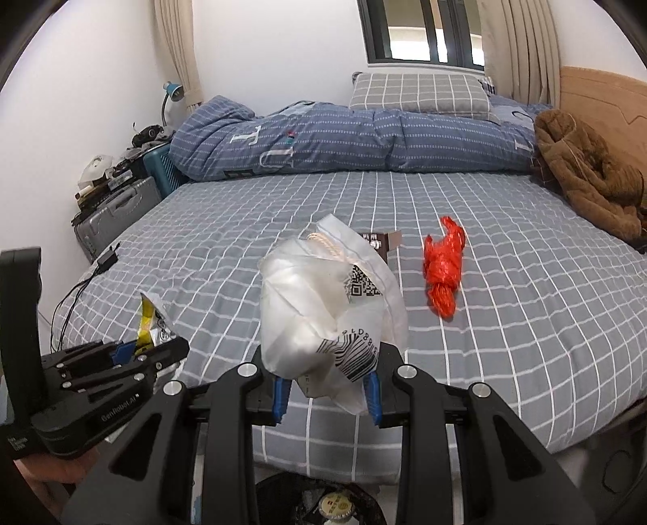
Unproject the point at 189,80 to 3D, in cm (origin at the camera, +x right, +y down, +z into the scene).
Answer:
(-79.5, -104.5, 96.6)

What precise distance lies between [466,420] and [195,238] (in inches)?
25.90

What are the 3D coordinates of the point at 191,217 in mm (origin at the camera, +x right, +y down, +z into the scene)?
(-446, -149, 714)

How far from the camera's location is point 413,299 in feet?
1.10

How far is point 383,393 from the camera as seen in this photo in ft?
0.23

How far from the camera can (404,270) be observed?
15.24 inches

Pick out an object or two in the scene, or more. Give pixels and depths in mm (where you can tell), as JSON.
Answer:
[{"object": "charger cable", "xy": [101, 263]}, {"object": "folded blue quilt", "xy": [344, 137], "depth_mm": 771}, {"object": "brown jacket", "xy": [586, 170]}, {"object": "crumpled clear plastic bag", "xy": [324, 307]}, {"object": "pillow", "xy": [421, 93], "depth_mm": 799}, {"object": "red plastic bag", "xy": [443, 271], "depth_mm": 306}]

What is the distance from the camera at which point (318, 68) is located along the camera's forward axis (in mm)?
1001

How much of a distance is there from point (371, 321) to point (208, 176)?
46.09 inches

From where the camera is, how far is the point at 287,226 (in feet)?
1.84

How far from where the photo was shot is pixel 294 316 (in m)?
0.08

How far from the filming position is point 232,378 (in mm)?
73

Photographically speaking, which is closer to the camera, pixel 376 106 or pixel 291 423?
pixel 291 423

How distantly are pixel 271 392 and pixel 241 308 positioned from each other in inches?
12.64

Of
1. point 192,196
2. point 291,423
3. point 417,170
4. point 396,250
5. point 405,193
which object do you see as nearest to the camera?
point 291,423

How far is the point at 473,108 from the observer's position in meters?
0.69

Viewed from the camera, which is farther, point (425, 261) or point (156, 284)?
point (156, 284)

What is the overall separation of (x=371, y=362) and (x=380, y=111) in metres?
0.92
